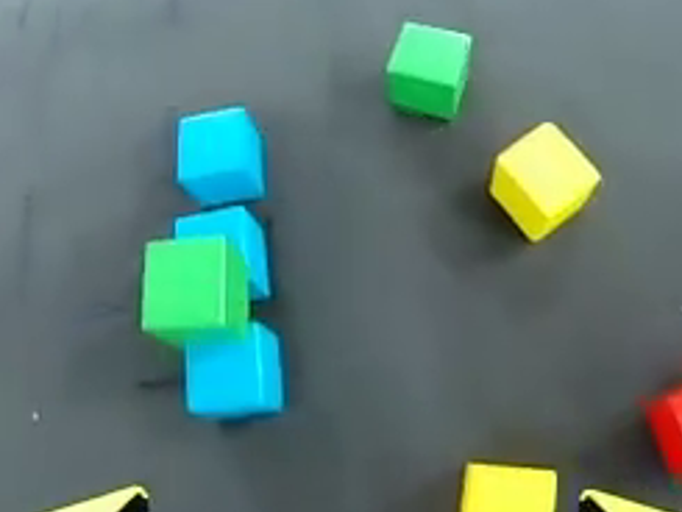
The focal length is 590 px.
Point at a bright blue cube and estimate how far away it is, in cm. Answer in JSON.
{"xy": [218, 140], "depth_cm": 23.4}
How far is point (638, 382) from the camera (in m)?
0.217
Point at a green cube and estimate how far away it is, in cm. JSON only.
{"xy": [196, 279], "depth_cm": 18.6}
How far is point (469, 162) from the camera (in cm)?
25.2
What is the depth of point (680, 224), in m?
0.233
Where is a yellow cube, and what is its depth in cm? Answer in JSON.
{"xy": [541, 176], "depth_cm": 21.3}
